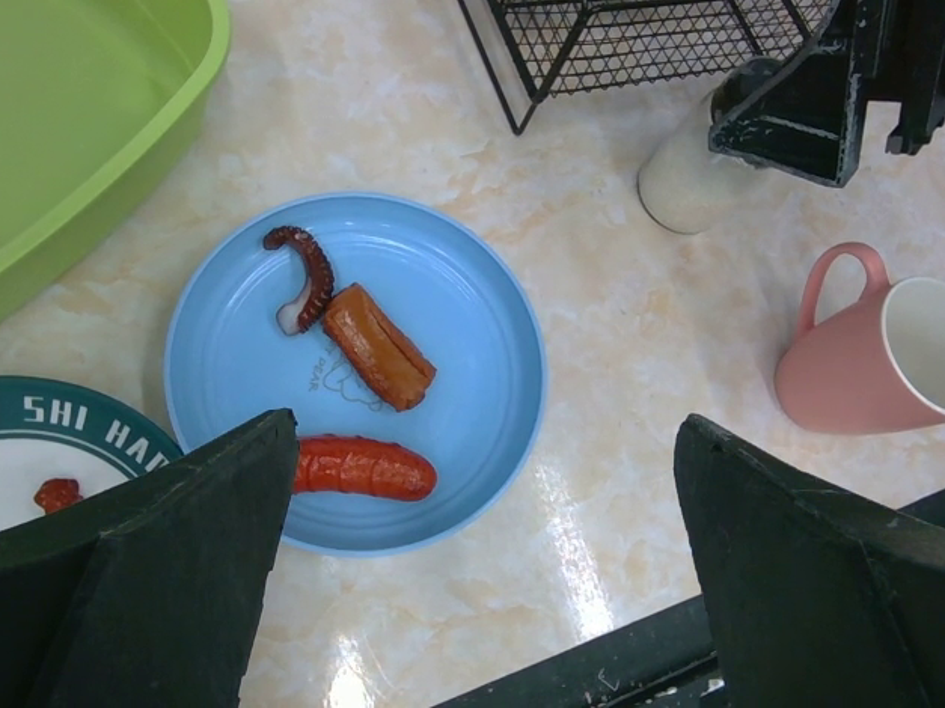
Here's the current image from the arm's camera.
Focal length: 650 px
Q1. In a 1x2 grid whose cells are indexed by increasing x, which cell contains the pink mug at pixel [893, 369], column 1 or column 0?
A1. column 1

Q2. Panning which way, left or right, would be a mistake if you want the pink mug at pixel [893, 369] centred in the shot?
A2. left

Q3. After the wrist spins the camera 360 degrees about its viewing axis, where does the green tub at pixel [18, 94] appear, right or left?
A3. left

